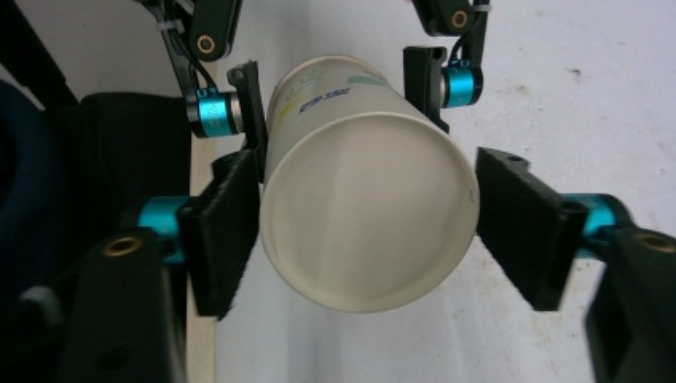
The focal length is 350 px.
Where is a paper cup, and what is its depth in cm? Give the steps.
Location: (369, 208)
Opposite edges: (266, 177), (476, 193)
Size in the image = sqrt((476 - 266)**2 + (193 - 177)**2) = 211 px
Actual size ~ 4.8 cm
Distance from the camera = focal length * actual size / size in the image = 350 * 4.8 / 211 = 8.0 cm
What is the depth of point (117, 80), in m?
0.954
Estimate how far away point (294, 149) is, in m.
0.078
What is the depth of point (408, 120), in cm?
7.6
